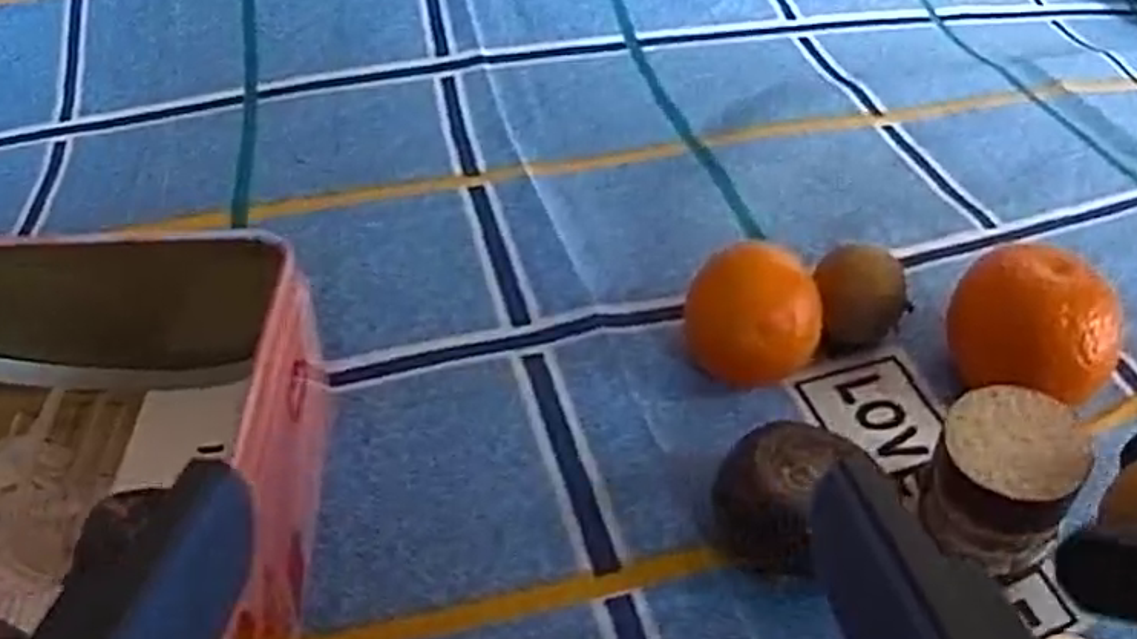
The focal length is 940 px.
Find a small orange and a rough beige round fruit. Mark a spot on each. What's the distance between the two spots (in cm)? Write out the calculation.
Small orange: pixel (754, 313), depth ≈ 21.4 cm
Rough beige round fruit: pixel (865, 298), depth ≈ 22.8 cm
Gap across the image ≈ 3.3 cm
Depth gap = 22.8 − 21.4 = 1.4 cm
Total distance = √(gap across the image² + depth gap²) = √(3.3² + 1.4²) = 3.6 cm
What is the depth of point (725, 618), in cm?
17.1
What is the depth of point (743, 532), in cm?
17.0
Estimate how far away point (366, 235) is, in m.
0.282
